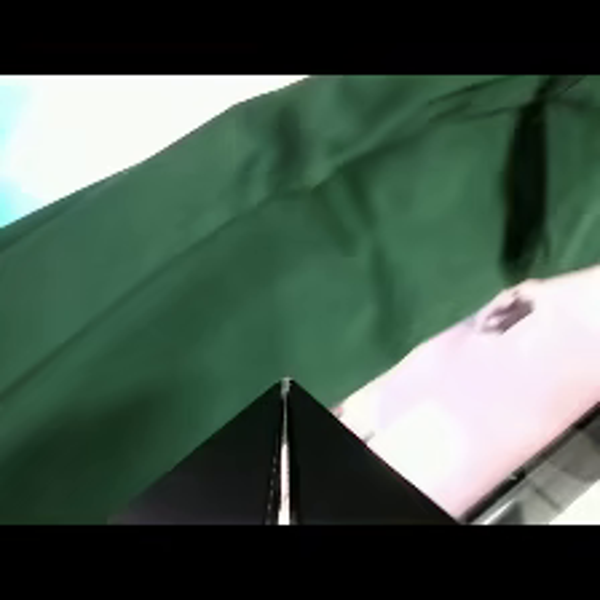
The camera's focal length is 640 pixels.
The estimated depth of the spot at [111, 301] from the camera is 9.5 inches.
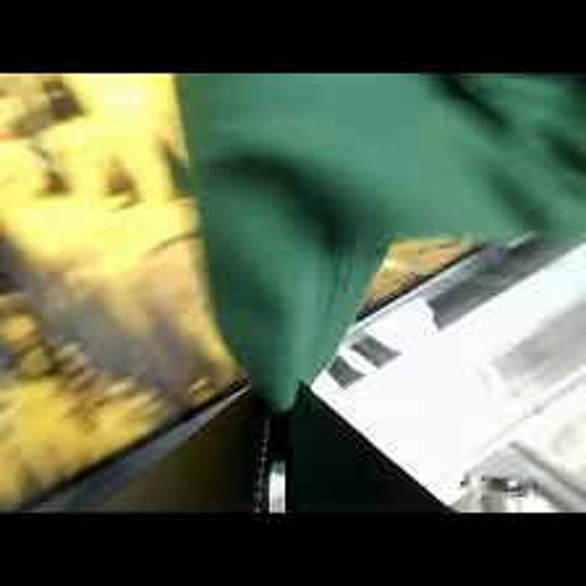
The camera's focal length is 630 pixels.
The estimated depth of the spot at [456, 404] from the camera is 15.9 inches.
